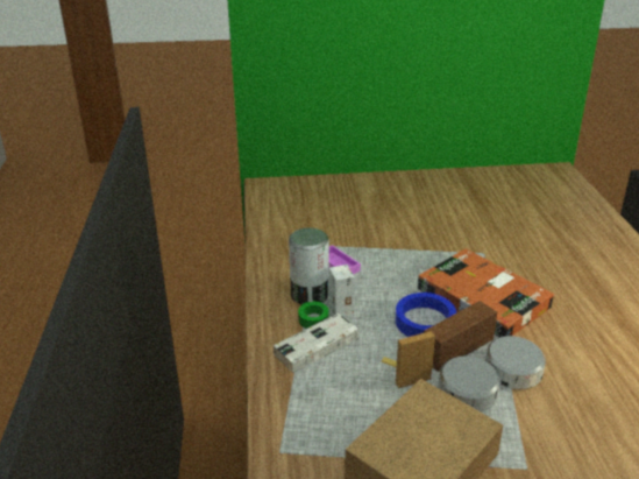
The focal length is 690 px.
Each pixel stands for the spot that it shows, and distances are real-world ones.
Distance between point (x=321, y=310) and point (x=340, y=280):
7 centimeters
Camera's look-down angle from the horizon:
32 deg
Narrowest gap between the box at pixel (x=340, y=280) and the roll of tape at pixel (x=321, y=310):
1 centimeter
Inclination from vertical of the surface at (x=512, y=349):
90 deg
